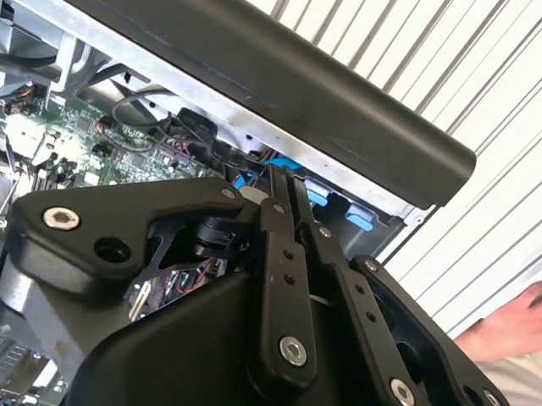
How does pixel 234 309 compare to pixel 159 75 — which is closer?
pixel 234 309

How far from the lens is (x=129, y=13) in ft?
0.460

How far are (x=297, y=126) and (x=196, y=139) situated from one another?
0.173 meters

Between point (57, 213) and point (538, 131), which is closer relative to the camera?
point (57, 213)

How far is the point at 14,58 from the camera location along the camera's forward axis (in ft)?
0.717

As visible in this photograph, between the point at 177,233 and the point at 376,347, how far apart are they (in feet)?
0.214

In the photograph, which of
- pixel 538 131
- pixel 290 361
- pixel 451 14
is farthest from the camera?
pixel 538 131

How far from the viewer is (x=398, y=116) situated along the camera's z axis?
162mm

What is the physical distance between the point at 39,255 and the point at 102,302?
15mm

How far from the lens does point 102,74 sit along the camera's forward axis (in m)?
0.202

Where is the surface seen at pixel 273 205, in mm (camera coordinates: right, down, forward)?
(1, 2, 129)

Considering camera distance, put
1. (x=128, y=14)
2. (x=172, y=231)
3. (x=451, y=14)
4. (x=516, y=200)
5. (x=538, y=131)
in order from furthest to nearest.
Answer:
(x=516, y=200) > (x=538, y=131) > (x=451, y=14) > (x=128, y=14) > (x=172, y=231)

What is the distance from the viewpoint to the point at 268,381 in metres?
0.061

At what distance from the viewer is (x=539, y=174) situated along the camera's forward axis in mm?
334

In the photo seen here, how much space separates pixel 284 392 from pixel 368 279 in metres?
0.062

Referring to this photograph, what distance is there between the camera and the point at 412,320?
99 millimetres

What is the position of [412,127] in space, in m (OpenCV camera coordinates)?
(0.070, -0.036, 0.164)

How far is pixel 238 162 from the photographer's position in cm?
23.8

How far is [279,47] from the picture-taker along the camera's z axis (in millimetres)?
147

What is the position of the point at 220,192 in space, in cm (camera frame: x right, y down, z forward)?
(-1.7, -0.3, 11.7)

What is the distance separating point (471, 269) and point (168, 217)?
1.358ft

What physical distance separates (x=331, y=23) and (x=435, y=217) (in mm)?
229
